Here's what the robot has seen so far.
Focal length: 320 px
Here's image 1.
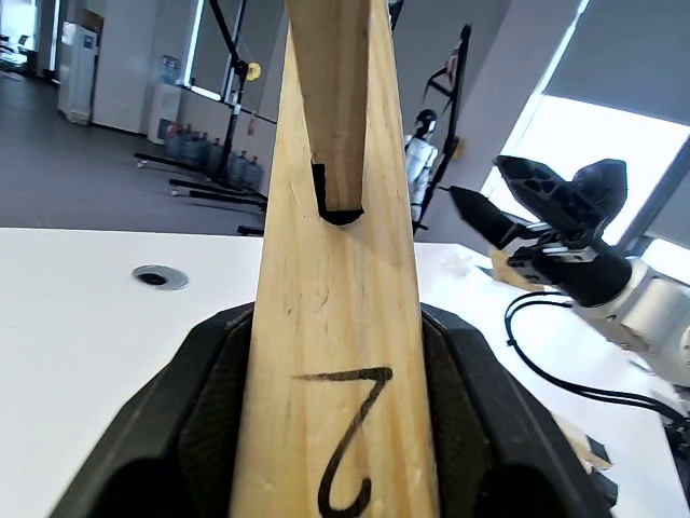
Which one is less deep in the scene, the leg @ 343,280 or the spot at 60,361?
leg @ 343,280
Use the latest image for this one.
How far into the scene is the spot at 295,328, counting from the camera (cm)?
7.6
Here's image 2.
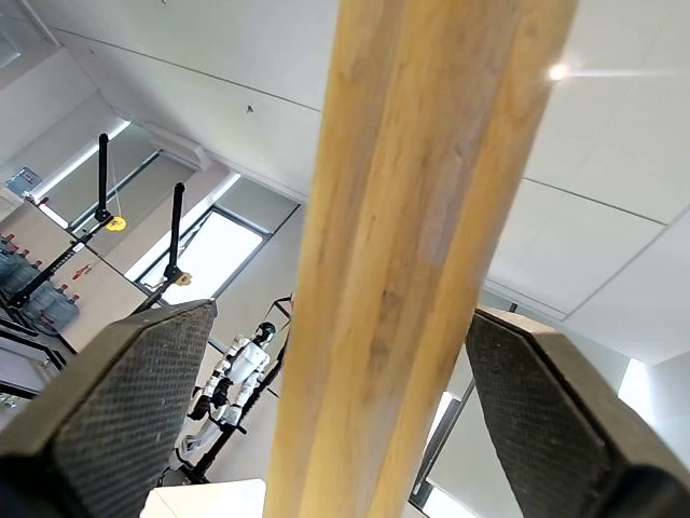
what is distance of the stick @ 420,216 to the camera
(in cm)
5.3
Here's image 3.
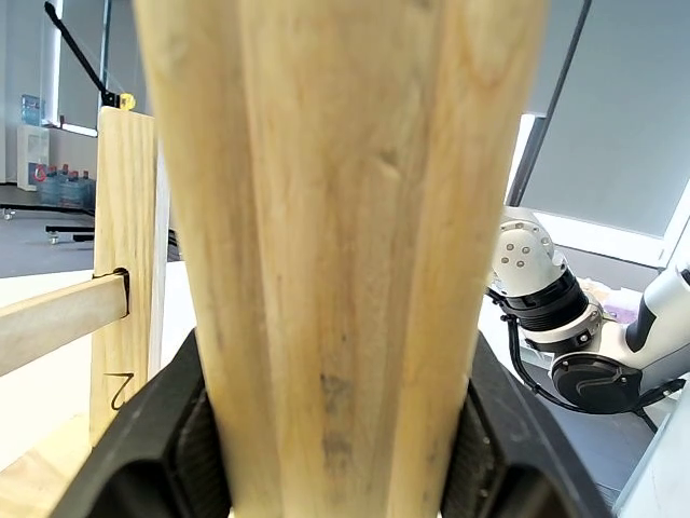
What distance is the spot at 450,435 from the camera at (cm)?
6.6
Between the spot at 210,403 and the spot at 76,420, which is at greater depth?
spot at 76,420
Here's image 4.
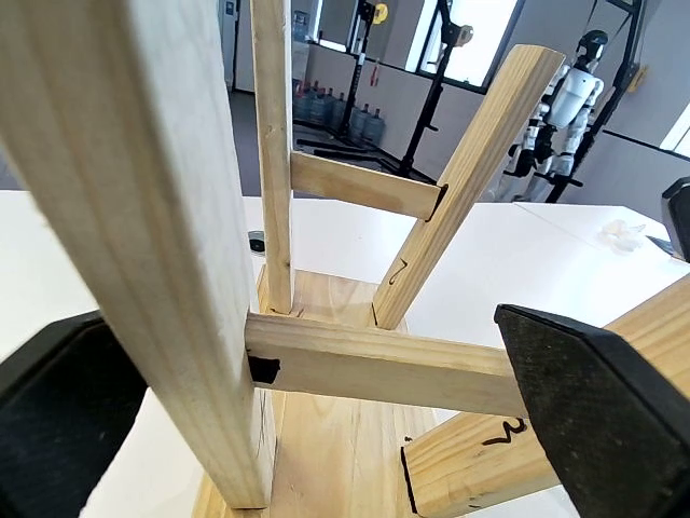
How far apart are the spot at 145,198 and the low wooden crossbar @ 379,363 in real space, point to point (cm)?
6.3
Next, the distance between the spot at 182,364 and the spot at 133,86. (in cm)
5.1
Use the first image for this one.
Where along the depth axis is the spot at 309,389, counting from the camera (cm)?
6.9
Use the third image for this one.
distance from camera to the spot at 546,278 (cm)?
29.9
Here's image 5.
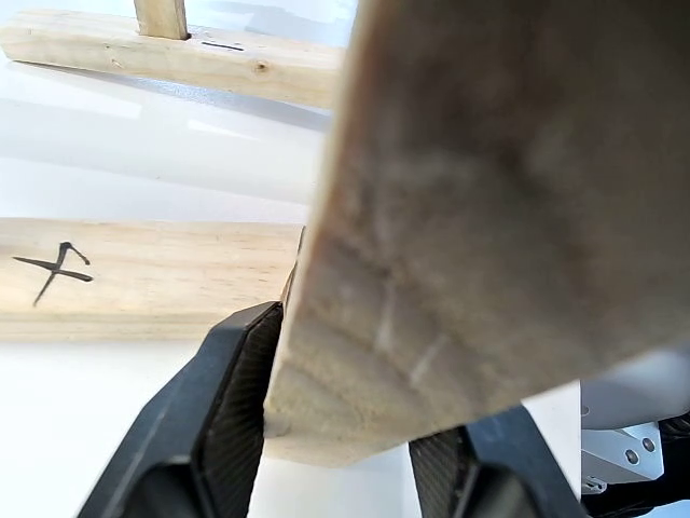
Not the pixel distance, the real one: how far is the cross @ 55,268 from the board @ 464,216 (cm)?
12.4
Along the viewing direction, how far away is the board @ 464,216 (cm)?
4.1
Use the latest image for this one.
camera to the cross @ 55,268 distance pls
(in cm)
10.4
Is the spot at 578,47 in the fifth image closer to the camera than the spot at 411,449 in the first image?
Yes.
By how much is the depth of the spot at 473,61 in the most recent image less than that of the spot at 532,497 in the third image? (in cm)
2.2
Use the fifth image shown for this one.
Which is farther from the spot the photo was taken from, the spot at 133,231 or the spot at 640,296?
spot at 133,231
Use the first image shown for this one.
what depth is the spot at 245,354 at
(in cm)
7.5
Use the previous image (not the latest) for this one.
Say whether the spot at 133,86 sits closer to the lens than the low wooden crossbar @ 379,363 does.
Yes.
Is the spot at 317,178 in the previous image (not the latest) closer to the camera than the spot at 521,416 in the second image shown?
No.
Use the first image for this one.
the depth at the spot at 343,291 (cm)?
7.9
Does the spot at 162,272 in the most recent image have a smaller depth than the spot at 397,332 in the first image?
No.
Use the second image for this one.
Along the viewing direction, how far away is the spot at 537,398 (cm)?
6.4
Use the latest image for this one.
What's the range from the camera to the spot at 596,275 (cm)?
4.1
